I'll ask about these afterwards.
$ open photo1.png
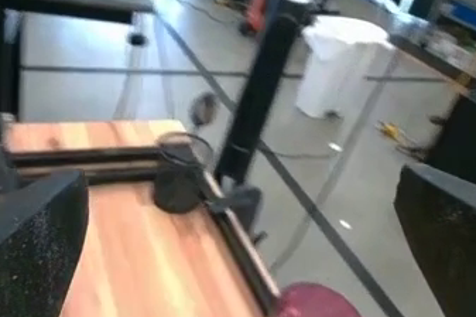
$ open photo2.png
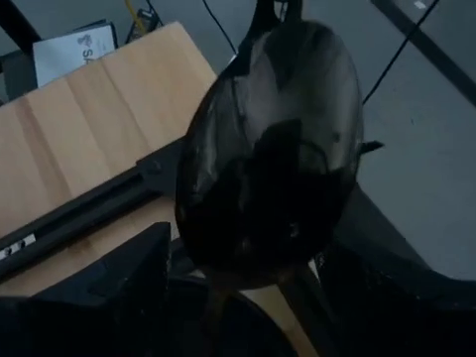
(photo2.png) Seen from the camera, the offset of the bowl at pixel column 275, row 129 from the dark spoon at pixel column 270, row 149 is 0.1 centimeters to the right, 0.5 centimeters up and 0.1 centimeters back.
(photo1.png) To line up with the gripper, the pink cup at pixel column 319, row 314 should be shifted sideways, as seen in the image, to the left.
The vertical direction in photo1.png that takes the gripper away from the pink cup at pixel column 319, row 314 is up.
